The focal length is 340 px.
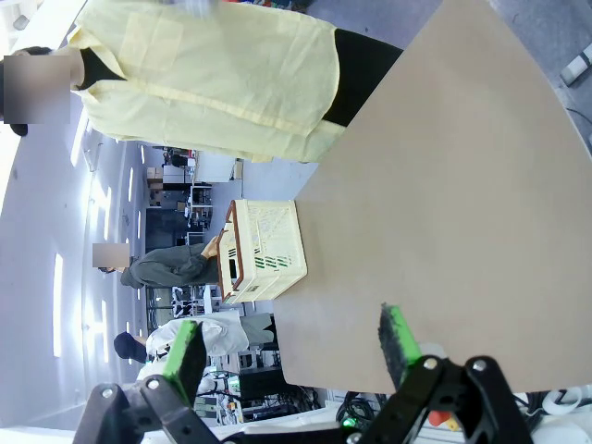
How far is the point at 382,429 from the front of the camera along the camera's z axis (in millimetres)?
80

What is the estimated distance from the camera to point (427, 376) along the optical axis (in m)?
0.092

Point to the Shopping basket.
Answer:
(264, 251)

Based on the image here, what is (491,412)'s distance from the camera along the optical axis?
0.071 meters

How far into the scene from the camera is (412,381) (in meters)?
0.091
